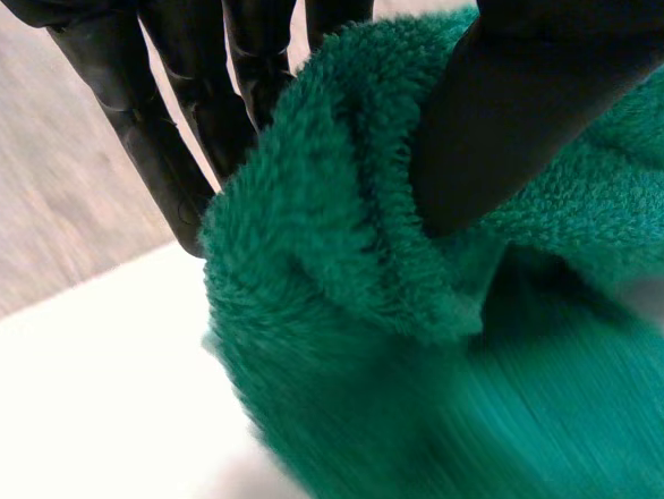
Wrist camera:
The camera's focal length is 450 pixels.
- Depth difference? the spot at (30, 358) vs. the spot at (19, 419).
[A] 93 millimetres [B] 130 millimetres [C] 183 millimetres
- [A] 93 millimetres
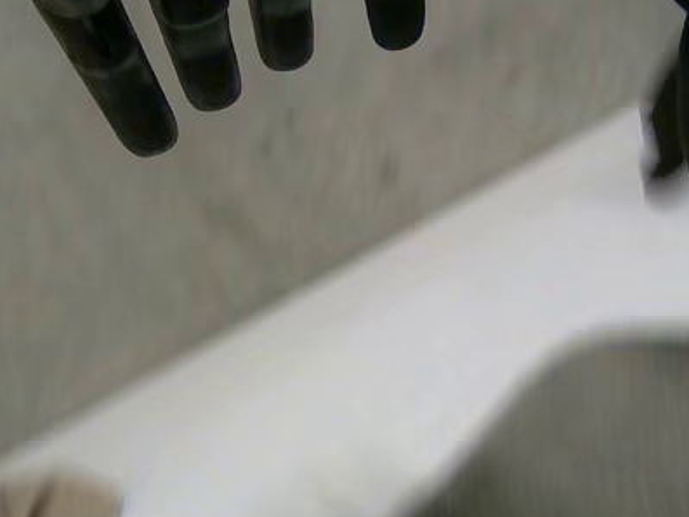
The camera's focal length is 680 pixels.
- Depth difference? the spot at (400, 344) vs. the spot at (313, 436).
[A] 36 millimetres [B] 275 millimetres [C] 139 millimetres [D] 70 millimetres
- [D] 70 millimetres
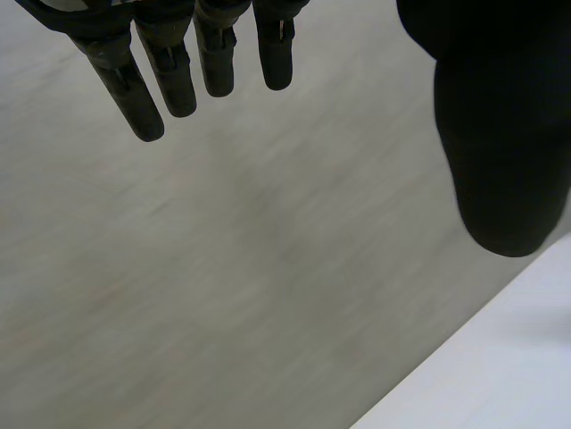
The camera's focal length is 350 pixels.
- Depth difference? the spot at (386, 37) vs. the spot at (230, 384).
[A] 352 millimetres [B] 230 millimetres
- [B] 230 millimetres
